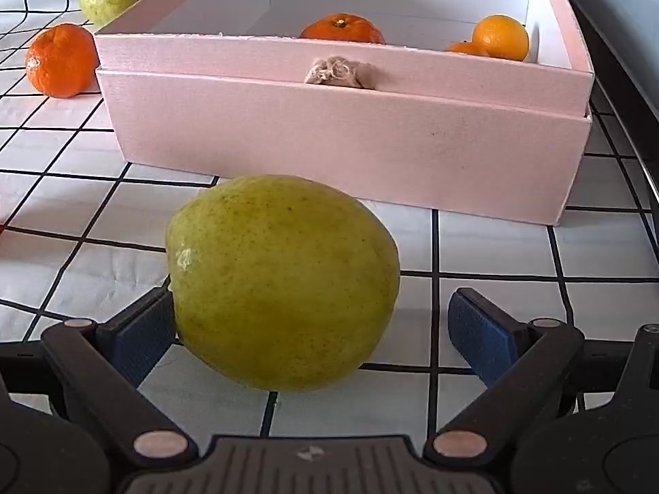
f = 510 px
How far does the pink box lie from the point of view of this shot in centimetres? 19.0 centimetres
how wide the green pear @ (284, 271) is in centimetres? 5.2 centimetres
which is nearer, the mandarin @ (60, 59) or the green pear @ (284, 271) The green pear
